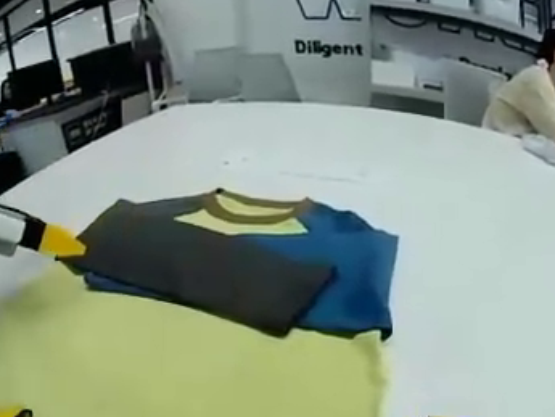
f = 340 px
I wonder if pixel column 37, row 129 is further away from the camera than pixel column 245, row 166. Yes or no?

yes

What depth would a depth sensor at the camera report for pixel column 129, row 153?

68.8 centimetres

What's the depth of pixel column 402, row 34 in this frame?

222.1 centimetres

Can you measure pixel column 430, row 129 to pixel column 402, row 34?

187.7 centimetres

Find the depth of pixel column 430, row 129.

82.7 centimetres

Which is nearer in depth, pixel column 230, row 300 or pixel column 129, row 74?

pixel column 230, row 300

Distance from pixel column 129, row 74 to pixel column 245, row 166?

251.4 centimetres

